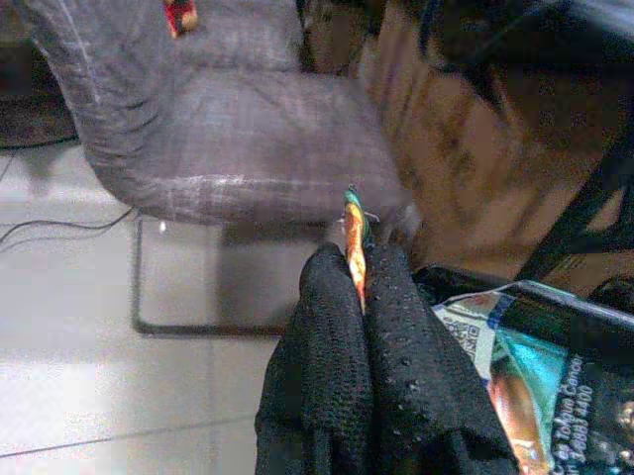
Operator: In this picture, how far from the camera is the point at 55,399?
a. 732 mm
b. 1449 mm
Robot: a. 732 mm
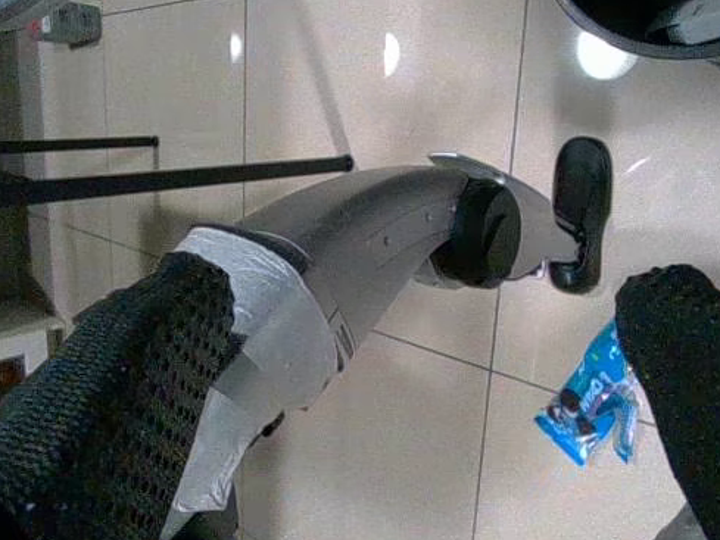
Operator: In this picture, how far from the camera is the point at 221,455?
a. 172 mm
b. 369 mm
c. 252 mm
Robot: c. 252 mm
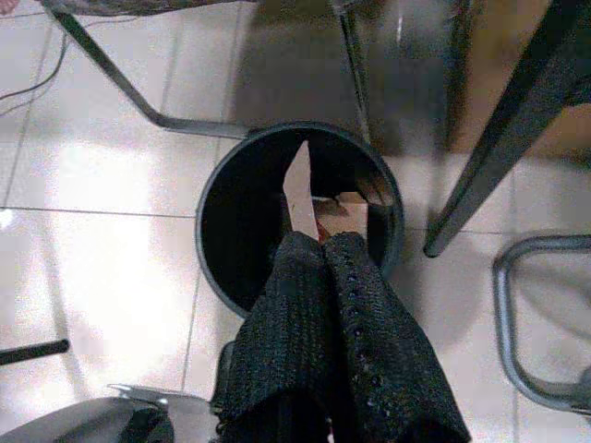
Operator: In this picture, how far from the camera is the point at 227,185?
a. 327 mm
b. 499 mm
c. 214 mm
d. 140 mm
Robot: b. 499 mm
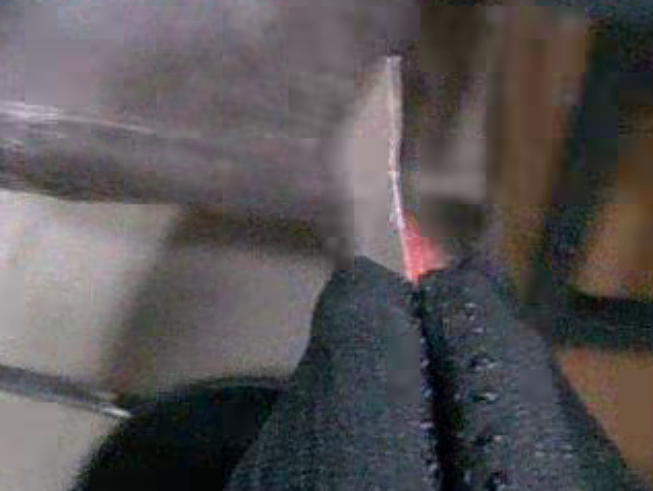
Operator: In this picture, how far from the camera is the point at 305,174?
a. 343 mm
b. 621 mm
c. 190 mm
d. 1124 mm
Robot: b. 621 mm
